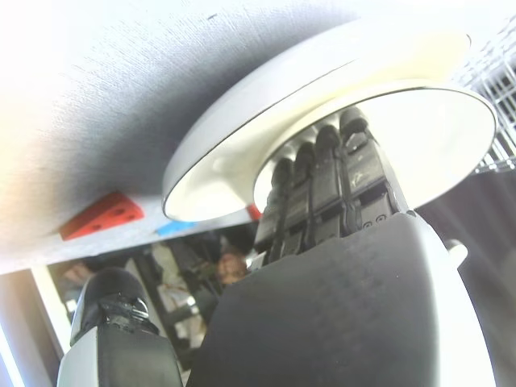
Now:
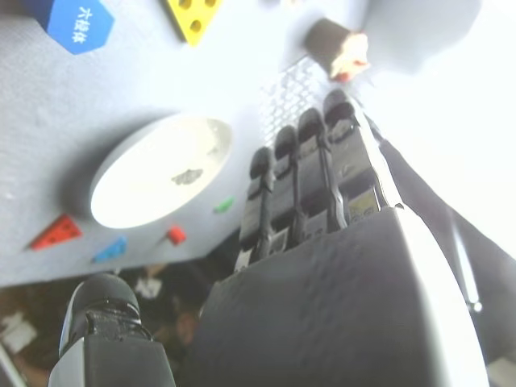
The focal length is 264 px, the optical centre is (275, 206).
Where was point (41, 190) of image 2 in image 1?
[62, 161]
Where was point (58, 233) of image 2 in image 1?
[104, 220]
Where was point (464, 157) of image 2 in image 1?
out of view
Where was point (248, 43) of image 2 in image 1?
out of view
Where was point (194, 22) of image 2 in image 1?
out of view
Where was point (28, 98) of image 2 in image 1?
out of view
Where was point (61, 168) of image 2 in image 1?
[105, 120]
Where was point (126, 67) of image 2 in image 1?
out of view
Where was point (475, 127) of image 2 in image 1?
out of view
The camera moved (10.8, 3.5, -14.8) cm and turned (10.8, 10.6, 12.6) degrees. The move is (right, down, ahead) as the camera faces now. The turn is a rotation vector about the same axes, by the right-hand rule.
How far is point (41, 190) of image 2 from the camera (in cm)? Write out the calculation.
Match in image 1: (62, 161)
Lens distortion: small
Corrected for the turn = (62, 161) rotated by (-10.8, -10.6, -12.6) degrees = (-35, 270)
Disparity in y = 270 - 190 = 80 px
Pixels from centre = 270 - 206 = 64 px
Depth = (focal length · move down - pixels from centre · move ahead) / disparity = (264 · 3.5 - 64 · (-14.8)) / 80 = (924 - (-947.2)) / 80 = 1871.2 / 80 = 23.4 cm
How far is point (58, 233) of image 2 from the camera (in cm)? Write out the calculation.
Match in image 1: (104, 220)
Lens distortion: small
Corrected for the turn = (104, 220) rotated by (-10.8, -10.6, -12.6) degrees = (29, 329)
Disparity in y = 329 - 233 = 96 px
Pixels from centre = 329 - 206 = 123 px
Depth = (focal length · move down - pixels from centre · move ahead) / disparity = (264 · 3.5 - 123 · (-14.8)) / 96 = (924 - (-1820.4)) / 96 = 2744.4 / 96 = 28.6 cm
